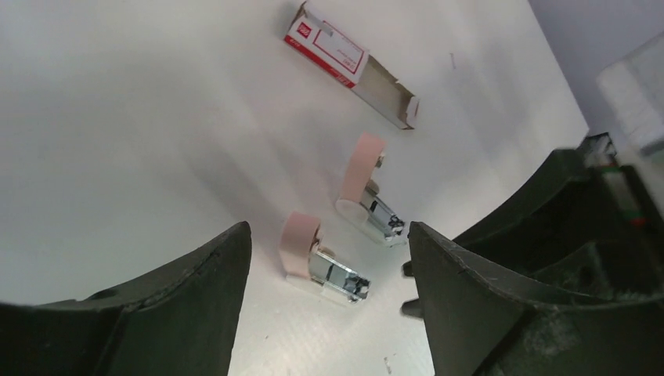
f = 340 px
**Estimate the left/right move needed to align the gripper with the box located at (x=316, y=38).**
1.1 centimeters to the left

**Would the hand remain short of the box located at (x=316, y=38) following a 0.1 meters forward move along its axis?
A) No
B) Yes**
B

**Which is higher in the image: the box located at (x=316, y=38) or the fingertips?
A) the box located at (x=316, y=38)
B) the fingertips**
A

